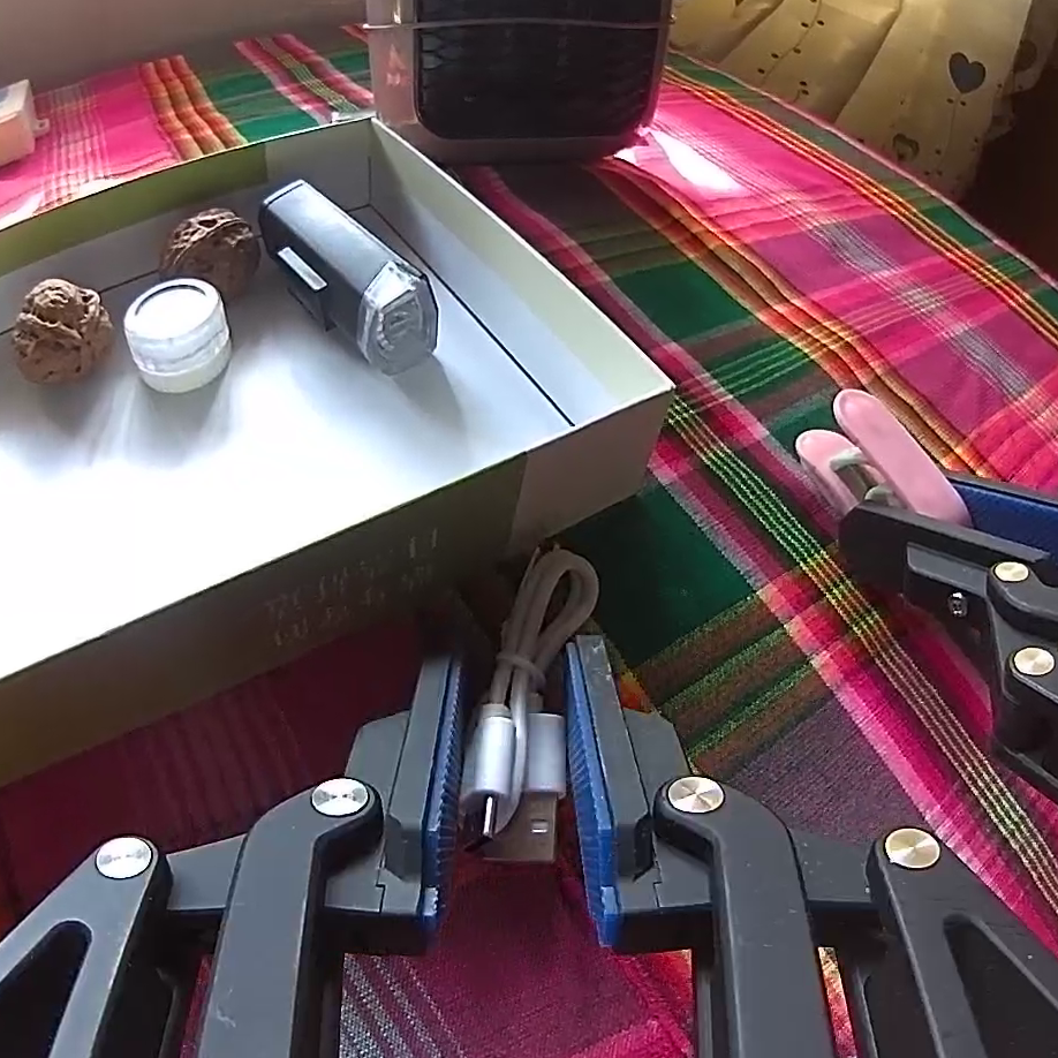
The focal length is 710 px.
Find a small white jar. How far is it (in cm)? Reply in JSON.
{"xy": [175, 329], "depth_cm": 16.0}
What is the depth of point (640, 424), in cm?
14.0
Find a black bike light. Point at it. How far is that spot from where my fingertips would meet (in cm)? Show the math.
Where the fingertips would meet: pixel (508, 663), depth: about 13.1 cm
Black bike light: pixel (341, 273), depth: about 16.7 cm
Ahead = object depth - fingertip depth = 16.7 - 13.1 = 3.6 cm
Right of the fingertips: about -4.1 cm
Down from the fingertips: about -8.5 cm
Total distance = sqrt(ahead^2 + right^2 + down^2) = sqrt(3.6^2 + (-4.1)^2 + (-8.5)^2) = 10.1 cm
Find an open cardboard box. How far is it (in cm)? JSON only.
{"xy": [397, 527], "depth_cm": 11.5}
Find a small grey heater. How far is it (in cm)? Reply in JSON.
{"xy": [522, 6], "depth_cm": 20.9}
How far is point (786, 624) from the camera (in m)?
0.145
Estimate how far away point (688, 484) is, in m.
0.168
